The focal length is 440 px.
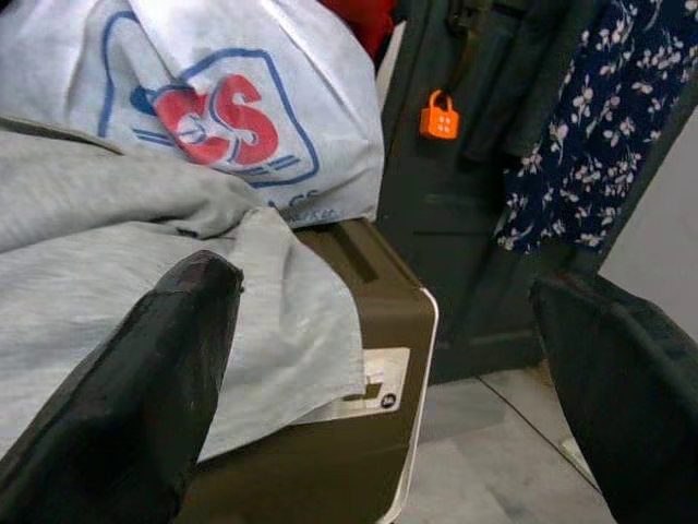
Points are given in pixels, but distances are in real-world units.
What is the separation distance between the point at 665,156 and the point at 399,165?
725 mm

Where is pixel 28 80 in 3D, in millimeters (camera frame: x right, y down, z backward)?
(-202, -113, -281)

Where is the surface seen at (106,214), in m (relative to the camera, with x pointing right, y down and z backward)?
(-0.130, -0.023, -0.237)

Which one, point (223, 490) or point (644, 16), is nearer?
point (223, 490)

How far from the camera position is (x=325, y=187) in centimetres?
37.0

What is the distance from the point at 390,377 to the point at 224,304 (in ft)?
0.803

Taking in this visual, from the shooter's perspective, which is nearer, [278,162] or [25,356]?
[25,356]

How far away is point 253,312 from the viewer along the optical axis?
0.766 feet

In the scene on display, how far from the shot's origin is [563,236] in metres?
1.001

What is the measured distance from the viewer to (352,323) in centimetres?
28.3

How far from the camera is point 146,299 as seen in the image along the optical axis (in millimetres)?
74

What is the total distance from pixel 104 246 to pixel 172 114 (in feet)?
0.378

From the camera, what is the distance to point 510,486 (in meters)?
0.999

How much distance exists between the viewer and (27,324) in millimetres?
198

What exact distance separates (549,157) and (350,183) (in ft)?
1.829

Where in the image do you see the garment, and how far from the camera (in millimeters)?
(130,273), 218 millimeters

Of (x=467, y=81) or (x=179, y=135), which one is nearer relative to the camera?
(x=179, y=135)

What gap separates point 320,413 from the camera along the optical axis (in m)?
0.293
